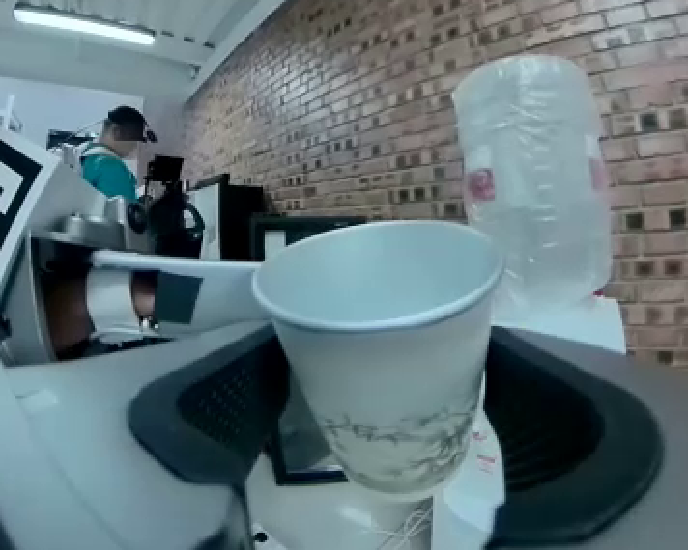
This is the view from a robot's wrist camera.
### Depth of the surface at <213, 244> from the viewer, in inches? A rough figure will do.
It's 46 in away.

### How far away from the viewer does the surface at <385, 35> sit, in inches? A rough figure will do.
Roughly 34 in from the viewpoint.

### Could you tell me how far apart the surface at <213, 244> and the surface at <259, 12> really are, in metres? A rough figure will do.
Around 1.71 m, point to point.

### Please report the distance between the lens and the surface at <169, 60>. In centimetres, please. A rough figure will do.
That's 236 cm.

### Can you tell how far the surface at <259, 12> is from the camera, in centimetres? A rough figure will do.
Around 150 cm.

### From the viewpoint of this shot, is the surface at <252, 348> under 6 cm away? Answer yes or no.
no

